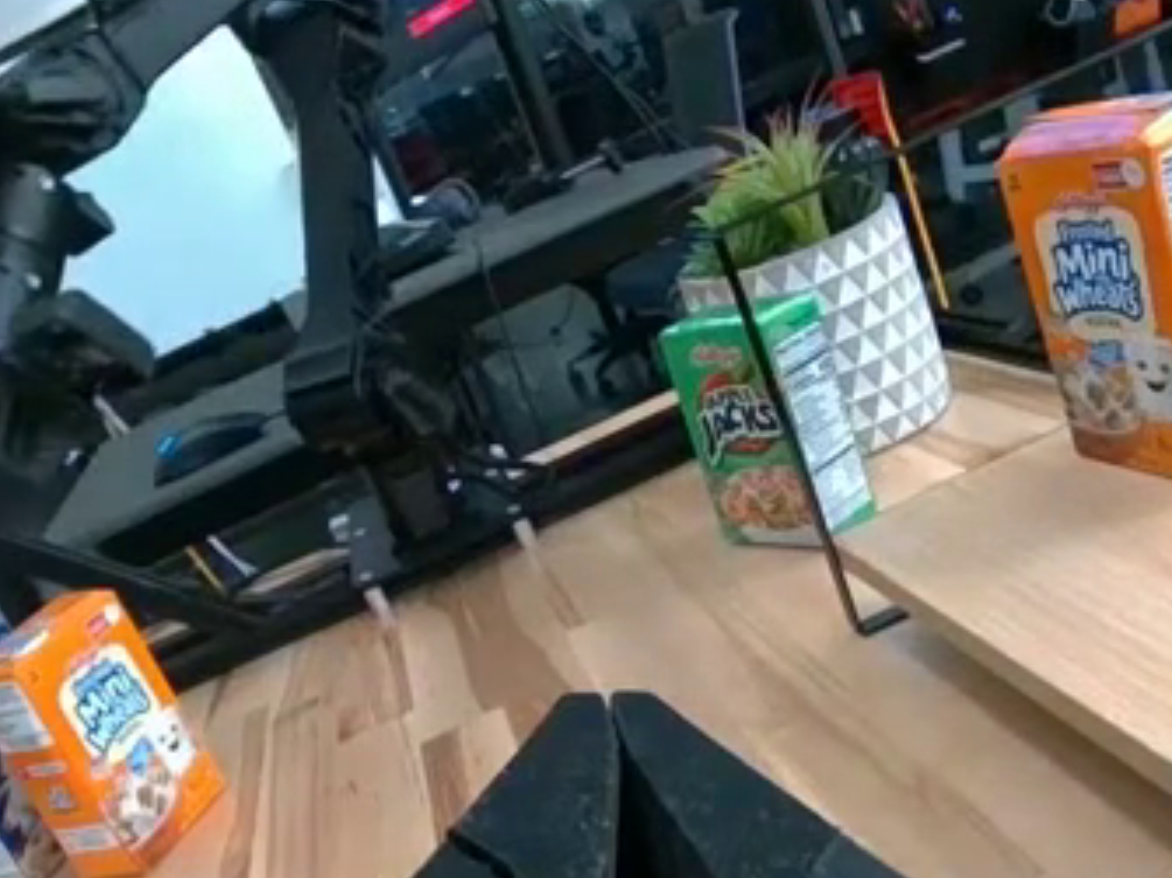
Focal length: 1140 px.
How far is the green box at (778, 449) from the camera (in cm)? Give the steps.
Actual size ≈ 12.4 cm
Endpoints: (734, 308), (807, 542)
Size in pixels = √((807 - 734)² + (542 - 308)²) = 245 px
Depth = focal length × actual size / size in pixels = 1140 × 12.4 / 245 = 57.7 cm
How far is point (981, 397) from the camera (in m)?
0.667
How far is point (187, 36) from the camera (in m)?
0.643
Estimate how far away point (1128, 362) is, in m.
0.396
